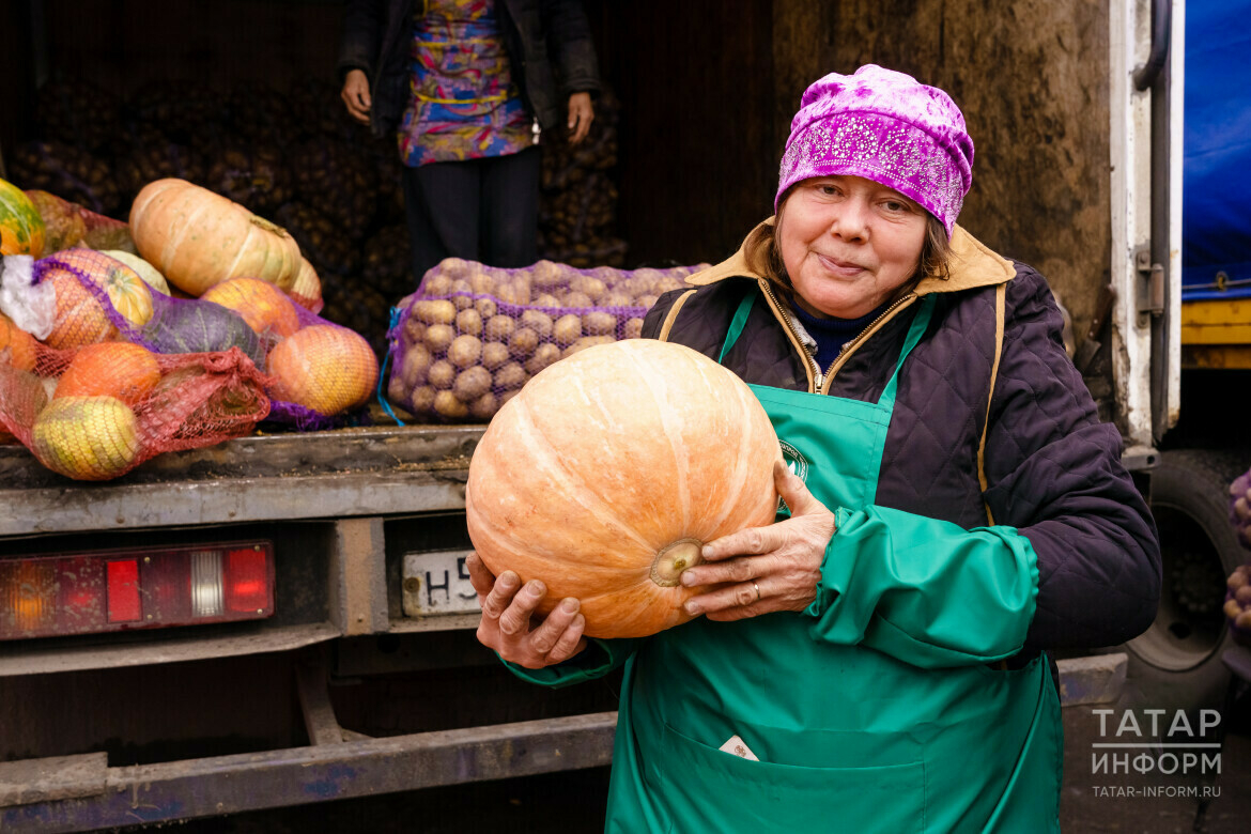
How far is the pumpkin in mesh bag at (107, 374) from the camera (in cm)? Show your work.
Edge pixels: (67, 368), (160, 379)
True size ≈ 22.2 cm
Size in pixels = √((160 − 67)² + (379 − 368)²) = 94 px
Focal length ≈ 1060 px
Distance from the camera = focal length × true size / size in pixels = 1060 × 22.2 / 94 = 250.3 cm
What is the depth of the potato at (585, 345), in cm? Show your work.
Edge pixels: (561, 354), (614, 337)
True size ≈ 17.0 cm
Size in pixels = √((614 − 561)² + (354 − 337)²) = 56 px
Distance from the camera = focal length × true size / size in pixels = 1060 × 17.0 / 56 = 321.8 cm
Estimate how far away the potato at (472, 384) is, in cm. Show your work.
Edge pixels: (453, 394), (490, 373)
True size ≈ 12.5 cm
Size in pixels = √((490 − 453)² + (394 − 373)²) = 43 px
Distance from the camera = focal length × true size / size in pixels = 1060 × 12.5 / 43 = 308.1 cm
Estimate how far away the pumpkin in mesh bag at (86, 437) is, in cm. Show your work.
Edge pixels: (32, 441), (139, 441)
True size ≈ 21.9 cm
Size in pixels = 139 − 32 = 107 px
Distance from the camera = focal length × true size / size in pixels = 1060 × 21.9 / 107 = 217.0 cm
